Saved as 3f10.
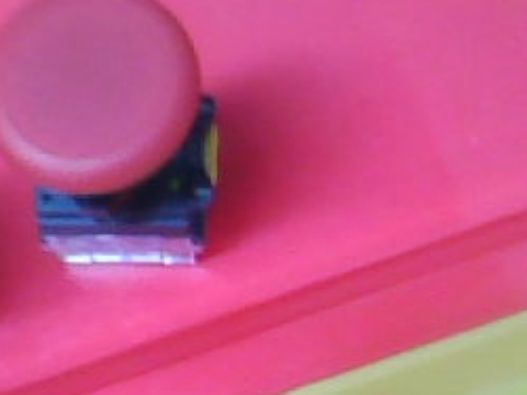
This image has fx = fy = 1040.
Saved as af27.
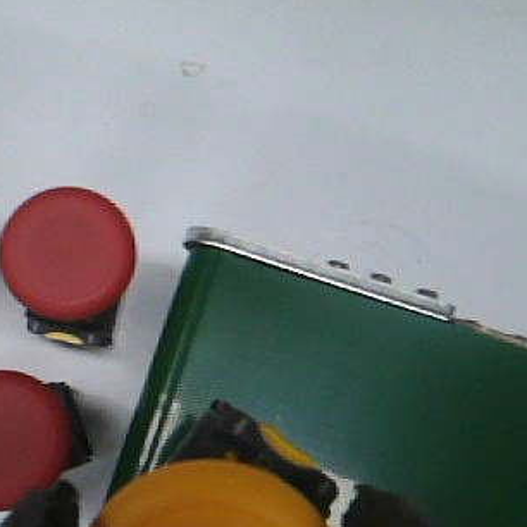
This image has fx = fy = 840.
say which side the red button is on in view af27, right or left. Left
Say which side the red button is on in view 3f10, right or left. Left
